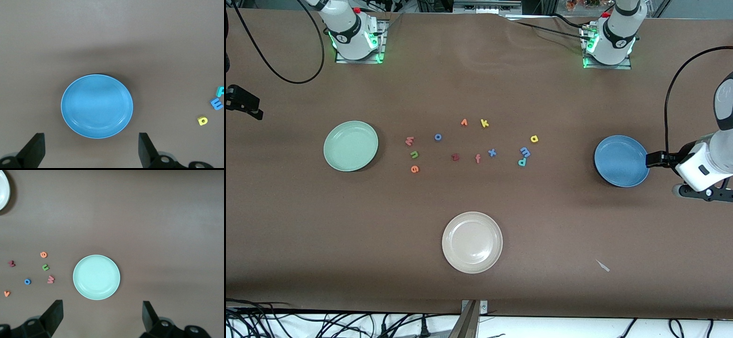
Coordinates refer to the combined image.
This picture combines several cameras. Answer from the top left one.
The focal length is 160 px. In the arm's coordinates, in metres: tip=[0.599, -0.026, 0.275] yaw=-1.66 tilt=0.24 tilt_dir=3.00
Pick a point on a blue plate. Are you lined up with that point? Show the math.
Blue plate: at (96, 106)
Going straight down, the gripper lands at: (99, 64)
Gap right in the picture ≈ -0.010 m
Gap up in the picture ≈ -0.121 m
Picture right, in the arm's axes = (cos(yaw), sin(yaw)) = (cos(-1.66), sin(-1.66)) = (-0.089, -0.996)
Picture up, in the arm's axes = (-sin(yaw), cos(yaw)) = (0.996, -0.089)
Move = gap right × picture right + gap up × picture up = -0.010 × (-0.089, -0.996) + (-0.121) × (0.996, -0.089) = (-0.120, 0.021) m
New position = tip + move = (0.599, -0.026) + (-0.120, 0.021) = (0.479, -0.005) m
Distance to move = √((-0.120)² + 0.021²) = 0.122 m
Lined up (within 0.02 m)? 0.122 ≥ 0.02, so no
